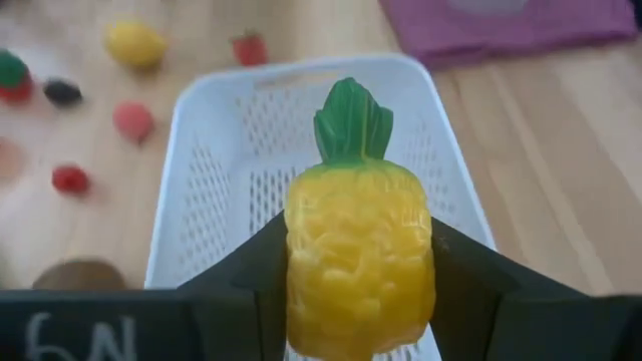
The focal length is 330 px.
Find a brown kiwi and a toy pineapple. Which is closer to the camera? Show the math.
Brown kiwi: pixel (78, 275), depth ≈ 19.0 cm
Toy pineapple: pixel (357, 215), depth ≈ 8.3 cm
Compare the depths: 8.3 < 19.0
Closer to the camera: toy pineapple
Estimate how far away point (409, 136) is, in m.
0.228
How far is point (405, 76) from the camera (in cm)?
21.0
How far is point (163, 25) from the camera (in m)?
0.382
